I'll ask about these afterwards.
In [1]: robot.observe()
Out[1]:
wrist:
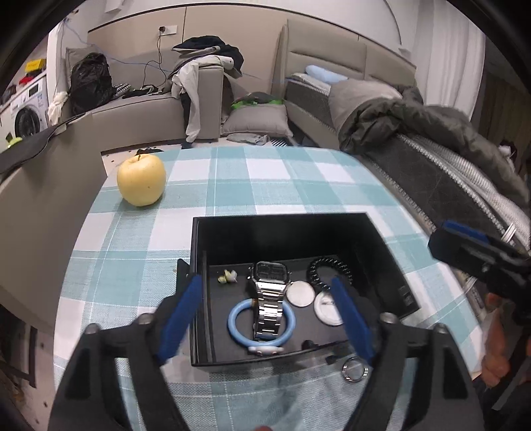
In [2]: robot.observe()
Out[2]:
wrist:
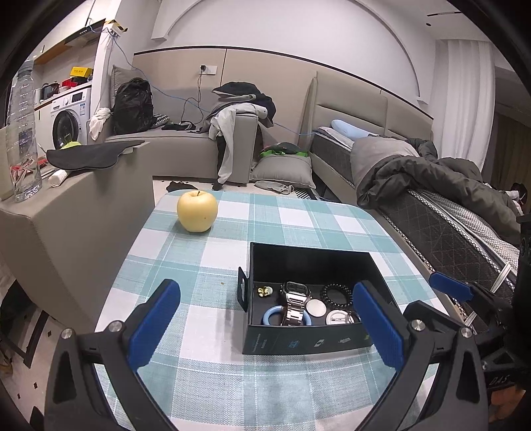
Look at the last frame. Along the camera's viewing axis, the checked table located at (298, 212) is 49.8 cm out.
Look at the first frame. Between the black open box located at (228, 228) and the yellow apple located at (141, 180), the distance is 15.0 cm.
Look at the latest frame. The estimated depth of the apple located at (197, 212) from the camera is 32.8 cm.
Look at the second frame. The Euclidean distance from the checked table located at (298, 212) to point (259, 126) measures 158.9 cm.
